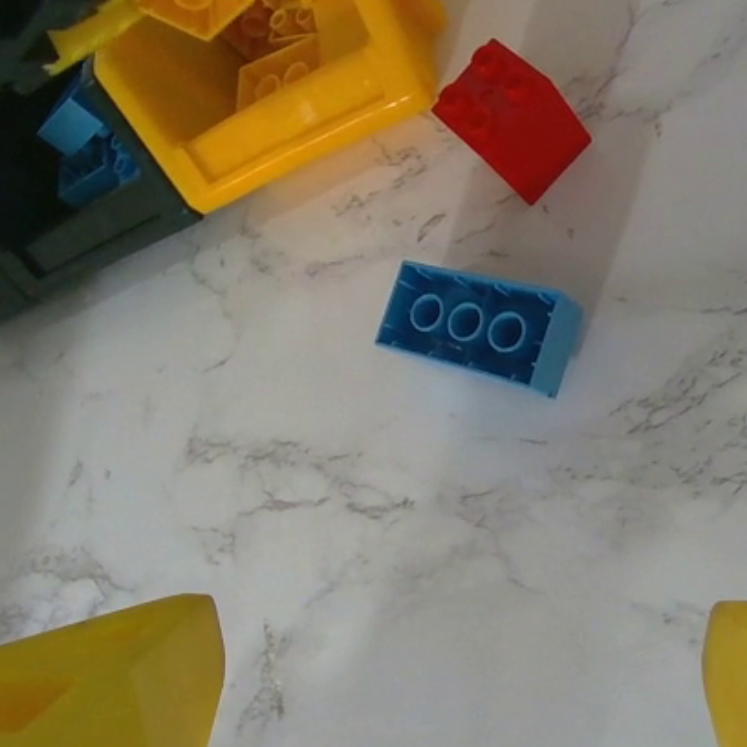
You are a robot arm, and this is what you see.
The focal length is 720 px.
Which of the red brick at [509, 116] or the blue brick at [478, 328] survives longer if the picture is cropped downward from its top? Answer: the blue brick
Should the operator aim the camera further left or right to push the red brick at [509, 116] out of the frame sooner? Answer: left
